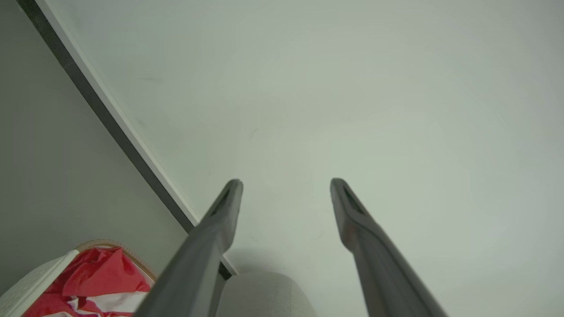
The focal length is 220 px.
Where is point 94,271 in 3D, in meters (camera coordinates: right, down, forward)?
(-0.290, 0.175, 0.314)

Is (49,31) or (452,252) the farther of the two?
(452,252)

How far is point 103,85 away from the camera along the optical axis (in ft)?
1.742

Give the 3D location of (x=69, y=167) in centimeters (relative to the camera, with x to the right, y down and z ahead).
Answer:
(-47.6, 2.0, 46.3)

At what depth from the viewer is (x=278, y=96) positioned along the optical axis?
0.537 m

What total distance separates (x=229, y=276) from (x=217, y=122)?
2.066 ft

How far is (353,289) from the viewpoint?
0.884 m

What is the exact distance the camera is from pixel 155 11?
0.460 m

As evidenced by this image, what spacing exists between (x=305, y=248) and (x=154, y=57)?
73.9 cm

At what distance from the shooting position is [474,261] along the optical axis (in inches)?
31.01

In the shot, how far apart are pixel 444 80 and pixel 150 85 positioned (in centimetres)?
70.5

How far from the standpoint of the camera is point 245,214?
71.4cm

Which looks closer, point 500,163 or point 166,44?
point 166,44

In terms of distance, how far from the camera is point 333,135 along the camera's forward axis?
22.77 inches

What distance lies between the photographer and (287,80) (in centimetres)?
51.9

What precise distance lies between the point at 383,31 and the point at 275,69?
24.4cm

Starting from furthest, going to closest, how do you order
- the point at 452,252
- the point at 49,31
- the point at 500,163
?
1. the point at 452,252
2. the point at 500,163
3. the point at 49,31

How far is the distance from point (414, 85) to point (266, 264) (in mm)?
771

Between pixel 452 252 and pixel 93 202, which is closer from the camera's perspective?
pixel 93 202

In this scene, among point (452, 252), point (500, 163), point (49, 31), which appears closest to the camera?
point (49, 31)

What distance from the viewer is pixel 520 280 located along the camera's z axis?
836 mm

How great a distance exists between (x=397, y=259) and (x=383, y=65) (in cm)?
53.7

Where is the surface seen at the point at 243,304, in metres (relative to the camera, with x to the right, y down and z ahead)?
(-0.111, 0.428, 0.607)
